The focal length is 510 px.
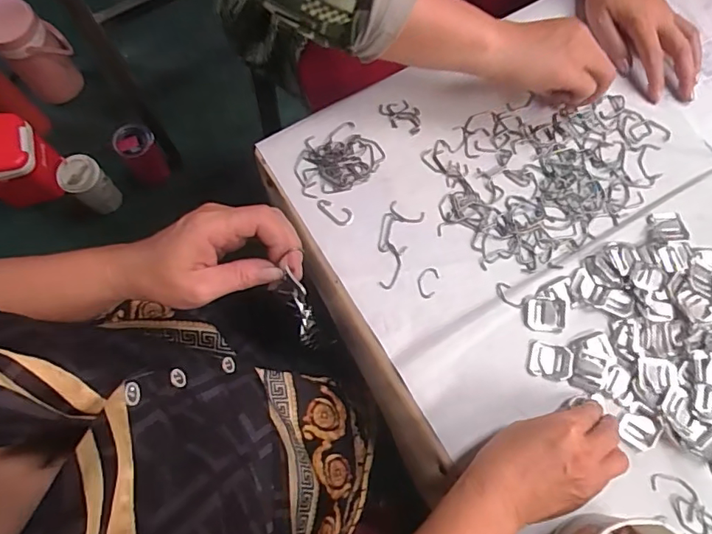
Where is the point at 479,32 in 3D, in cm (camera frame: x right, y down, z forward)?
(10.5, -19.9, 43.3)

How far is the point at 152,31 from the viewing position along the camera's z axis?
1.489 m

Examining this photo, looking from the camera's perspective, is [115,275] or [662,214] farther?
[662,214]

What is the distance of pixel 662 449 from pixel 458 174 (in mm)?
303

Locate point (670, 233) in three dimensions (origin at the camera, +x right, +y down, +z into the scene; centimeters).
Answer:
(30.0, -3.2, 48.6)

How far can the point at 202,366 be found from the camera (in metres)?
0.372

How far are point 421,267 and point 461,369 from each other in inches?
3.91

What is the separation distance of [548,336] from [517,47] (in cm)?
25.4

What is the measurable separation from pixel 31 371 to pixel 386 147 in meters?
0.375

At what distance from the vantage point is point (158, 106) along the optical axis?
1436 mm

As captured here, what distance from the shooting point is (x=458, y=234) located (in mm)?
488

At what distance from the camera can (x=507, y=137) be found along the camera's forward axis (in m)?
0.519

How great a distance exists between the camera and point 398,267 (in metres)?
0.477

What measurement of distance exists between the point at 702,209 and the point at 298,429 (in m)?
0.447

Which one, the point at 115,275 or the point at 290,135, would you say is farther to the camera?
the point at 290,135

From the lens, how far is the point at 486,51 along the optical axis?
441 millimetres

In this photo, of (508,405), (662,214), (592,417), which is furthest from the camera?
(662,214)

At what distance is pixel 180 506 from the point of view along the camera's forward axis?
24.4 centimetres

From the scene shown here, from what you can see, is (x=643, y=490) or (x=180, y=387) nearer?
(x=180, y=387)

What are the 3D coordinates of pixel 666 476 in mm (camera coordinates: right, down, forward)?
(261, 176, 425)

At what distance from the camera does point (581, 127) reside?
524 mm

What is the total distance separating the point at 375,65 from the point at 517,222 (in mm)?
317

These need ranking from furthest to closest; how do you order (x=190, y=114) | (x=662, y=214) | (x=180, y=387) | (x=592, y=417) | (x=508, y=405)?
(x=190, y=114) > (x=662, y=214) > (x=508, y=405) > (x=592, y=417) > (x=180, y=387)
